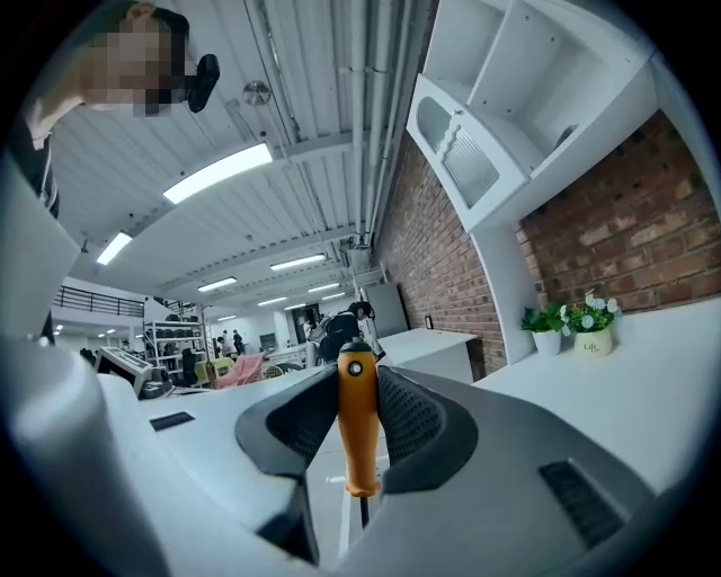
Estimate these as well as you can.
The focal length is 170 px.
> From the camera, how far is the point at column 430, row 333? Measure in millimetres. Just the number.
1618
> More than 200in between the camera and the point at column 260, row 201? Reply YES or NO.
NO
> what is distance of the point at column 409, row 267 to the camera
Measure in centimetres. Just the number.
205.2
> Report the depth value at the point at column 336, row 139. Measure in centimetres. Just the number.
140.4
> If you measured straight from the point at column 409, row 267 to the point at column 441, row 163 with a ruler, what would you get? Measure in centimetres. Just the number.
154.2
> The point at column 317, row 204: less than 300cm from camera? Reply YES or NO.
YES
